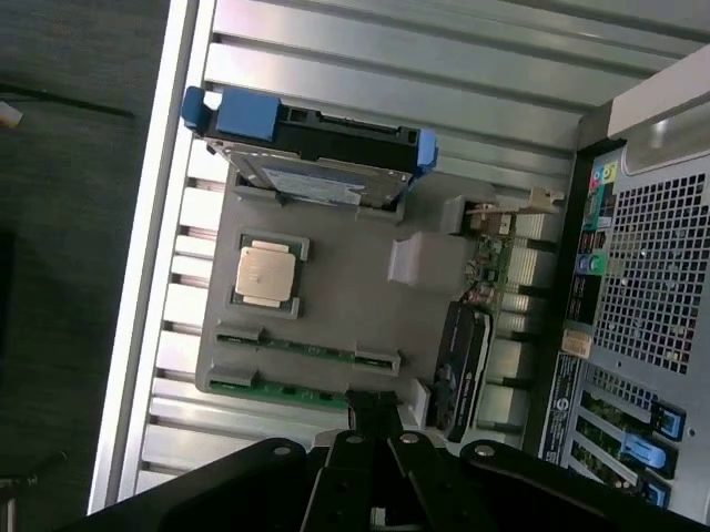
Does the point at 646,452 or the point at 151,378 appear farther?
the point at 151,378

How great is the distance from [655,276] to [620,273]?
0.111 feet

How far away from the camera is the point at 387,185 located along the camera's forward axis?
0.775ft

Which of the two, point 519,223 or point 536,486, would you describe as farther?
point 519,223

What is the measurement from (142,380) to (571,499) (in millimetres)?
355

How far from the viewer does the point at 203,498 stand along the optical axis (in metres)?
0.082

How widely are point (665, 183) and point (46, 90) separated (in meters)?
1.461

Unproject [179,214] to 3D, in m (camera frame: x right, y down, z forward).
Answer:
(-0.144, -0.047, 0.359)

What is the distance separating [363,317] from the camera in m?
0.357

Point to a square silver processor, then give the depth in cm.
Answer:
(267,274), 34.0 cm

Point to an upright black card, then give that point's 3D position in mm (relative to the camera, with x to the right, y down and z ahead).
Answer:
(460, 367), at (71, 64, 291)

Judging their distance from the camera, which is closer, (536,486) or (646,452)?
(536,486)

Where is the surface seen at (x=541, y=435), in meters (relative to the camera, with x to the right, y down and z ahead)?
(0.154, 0.135, 0.356)

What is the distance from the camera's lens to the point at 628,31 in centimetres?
36.5

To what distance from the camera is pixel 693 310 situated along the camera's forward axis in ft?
0.761

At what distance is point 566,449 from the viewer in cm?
35.0

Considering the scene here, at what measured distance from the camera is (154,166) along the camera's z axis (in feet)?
1.169

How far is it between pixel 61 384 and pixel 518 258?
1303 mm

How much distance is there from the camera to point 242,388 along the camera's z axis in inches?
13.19
